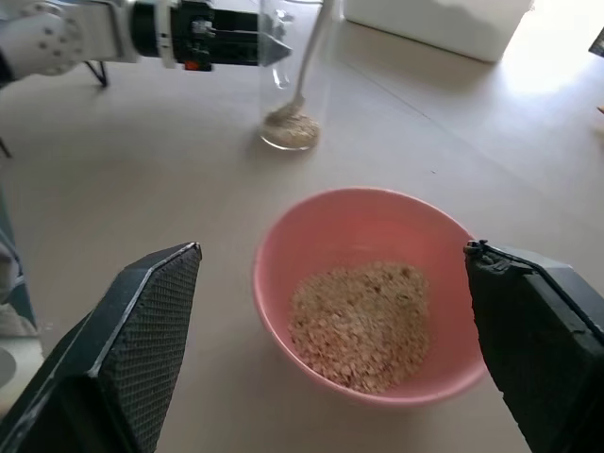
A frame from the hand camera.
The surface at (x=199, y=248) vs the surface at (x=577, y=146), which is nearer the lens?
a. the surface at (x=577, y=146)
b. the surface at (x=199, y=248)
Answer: b. the surface at (x=199, y=248)
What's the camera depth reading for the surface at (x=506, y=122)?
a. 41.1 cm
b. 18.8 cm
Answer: a. 41.1 cm
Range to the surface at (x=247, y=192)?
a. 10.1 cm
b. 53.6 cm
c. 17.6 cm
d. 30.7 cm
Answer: d. 30.7 cm
